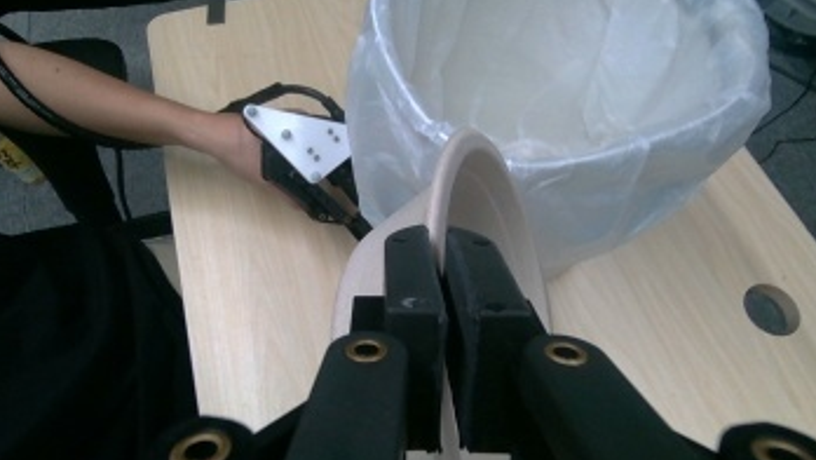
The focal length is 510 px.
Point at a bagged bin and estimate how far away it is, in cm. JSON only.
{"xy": [582, 50], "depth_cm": 41.0}
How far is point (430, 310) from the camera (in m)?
0.077
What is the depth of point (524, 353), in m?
0.071
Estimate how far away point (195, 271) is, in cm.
47.8
